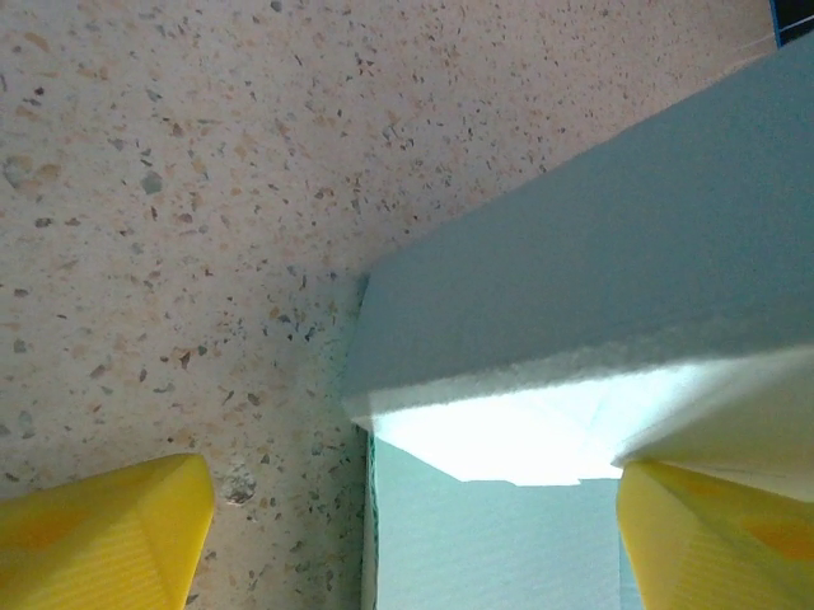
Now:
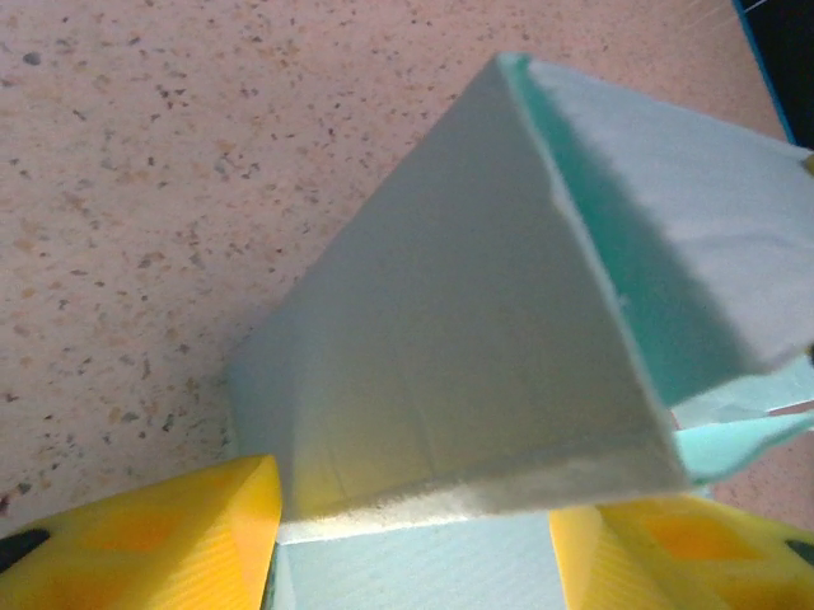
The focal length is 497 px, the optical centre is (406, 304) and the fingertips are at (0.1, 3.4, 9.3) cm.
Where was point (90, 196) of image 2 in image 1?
[293, 127]
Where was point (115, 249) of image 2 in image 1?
[301, 176]
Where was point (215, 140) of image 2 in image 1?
[387, 110]
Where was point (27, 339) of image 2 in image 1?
[227, 229]
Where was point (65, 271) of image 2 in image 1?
[264, 182]
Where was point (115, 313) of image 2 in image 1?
[291, 228]
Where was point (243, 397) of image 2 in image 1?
[369, 319]
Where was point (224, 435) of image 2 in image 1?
[347, 358]
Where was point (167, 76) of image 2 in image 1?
[363, 48]
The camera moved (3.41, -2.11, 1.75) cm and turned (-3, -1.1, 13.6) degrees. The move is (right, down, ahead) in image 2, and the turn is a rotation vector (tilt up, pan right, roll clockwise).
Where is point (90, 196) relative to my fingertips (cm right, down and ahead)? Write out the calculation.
Same point in image 1: (293, 127)
Lens distortion: small
Without the rotation = (293, 127) rotated by (3, 1.1, -13.6) degrees = (259, 129)
Disparity in x = 259 - 90 = 169 px
Pixels from centre = 259 - 406 = -147 px
Depth = (focal length * move right - pixels from centre * move ahead) / disparity = (497 * 3.41 - (-147) * 1.75) / 169 = (1694.77 - (-257.25)) / 169 = 1952.02 / 169 = 11.6 cm
Right of the camera = (x - centre x) * depth / focal length = (90 - 406) * 11.6 / 497 = -7.4 cm
Down from the camera = (y - centre y) * depth / focal length = (196 - 304) * 11.6 / 497 = -2.5 cm
Offset = (right, down, depth) - fingertips = (-7.4, -2.5, 11.6) - (0.1, 3.4, 9.3) = (-7.5, -5.9, 2.3) cm
If I closed now, would that point be between the fingertips? no
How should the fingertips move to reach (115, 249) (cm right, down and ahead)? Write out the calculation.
Same point in image 1: (301, 176)
Lens distortion: small
Without the rotation = (301, 176) rotated by (3, 1.1, -13.6) degrees = (279, 176)
Disparity in x = 279 - 115 = 164 px
Pixels from centre = 279 - 406 = -127 px
Depth = (focal length * move right - pixels from centre * move ahead) / disparity = (497 * 3.41 - (-127) * 1.75) / 164 = (1694.77 - (-222.25)) / 164 = 1917.02 / 164 = 11.7 cm
Right of the camera = (x - centre x) * depth / focal length = (115 - 406) * 11.7 / 497 = -6.9 cm
Down from the camera = (y - centre y) * depth / focal length = (249 - 304) * 11.7 / 497 = -1.3 cm
Offset = (right, down, depth) - fingertips = (-6.9, -1.3, 11.7) - (0.1, 3.4, 9.3) = (-7.0, -4.7, 2.4) cm
If I closed now, would that point be between the fingertips? no
